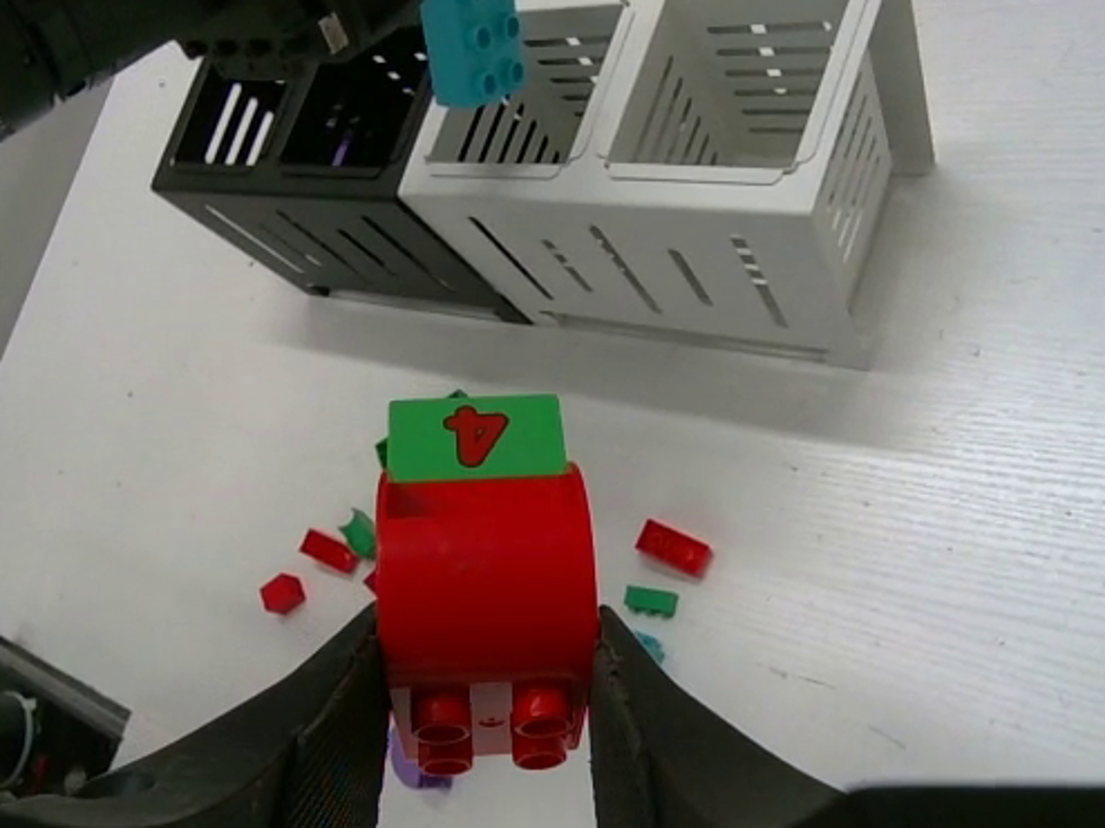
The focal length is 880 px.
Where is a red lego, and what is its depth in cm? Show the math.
Pixel: (667, 544)
Edges: (643, 534), (708, 564)
Apparent size = √((708 − 643)² + (564 − 534)²) = 72 px
True size ≈ 3.3 cm
Depth = focal length × true size / apparent size = 880 × 3.3 / 72 = 40.3 cm
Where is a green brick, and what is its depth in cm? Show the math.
Pixel: (513, 433)
Edges: (391, 442), (563, 434)
Apparent size = √((563 − 391)² + (442 − 434)²) = 172 px
True size ≈ 3.0 cm
Depth = focal length × true size / apparent size = 880 × 3.0 / 172 = 15.3 cm
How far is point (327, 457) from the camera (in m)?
0.552
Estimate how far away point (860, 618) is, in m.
0.375
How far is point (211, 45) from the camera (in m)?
0.269
